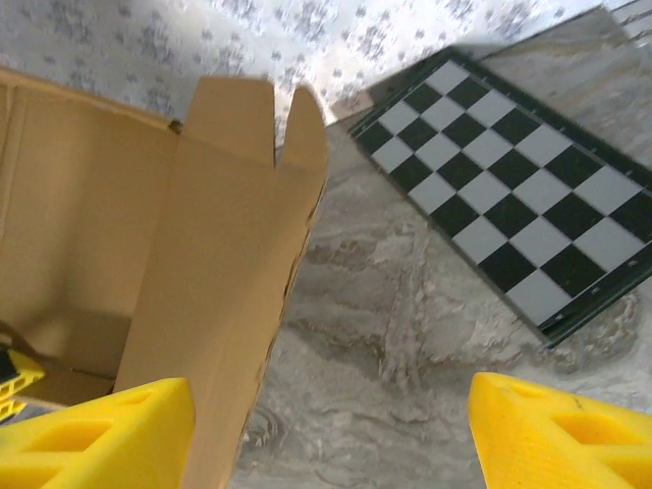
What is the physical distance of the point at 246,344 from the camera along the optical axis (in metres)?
0.221

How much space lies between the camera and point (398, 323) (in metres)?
0.456

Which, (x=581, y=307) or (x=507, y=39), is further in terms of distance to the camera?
(x=507, y=39)

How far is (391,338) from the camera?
453 millimetres

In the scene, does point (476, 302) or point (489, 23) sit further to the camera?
point (489, 23)

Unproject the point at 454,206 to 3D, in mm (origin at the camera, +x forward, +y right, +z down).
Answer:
(440, 141, -43)

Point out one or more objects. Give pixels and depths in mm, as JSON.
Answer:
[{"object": "checkerboard panel", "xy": [509, 184], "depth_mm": 424}]

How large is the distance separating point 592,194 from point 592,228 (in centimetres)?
3.7

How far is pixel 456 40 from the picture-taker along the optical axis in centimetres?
52.3

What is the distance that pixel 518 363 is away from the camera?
39.2cm

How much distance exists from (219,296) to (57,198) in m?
0.232

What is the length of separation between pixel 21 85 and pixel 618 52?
0.627 metres

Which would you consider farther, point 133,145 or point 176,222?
point 133,145

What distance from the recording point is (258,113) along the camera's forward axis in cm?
23.6

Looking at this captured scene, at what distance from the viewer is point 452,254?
46.2 centimetres

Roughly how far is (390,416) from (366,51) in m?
0.447

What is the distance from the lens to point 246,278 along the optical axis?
23.1cm

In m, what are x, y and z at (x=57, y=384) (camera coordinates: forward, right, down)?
(0.388, -0.266, 0.138)
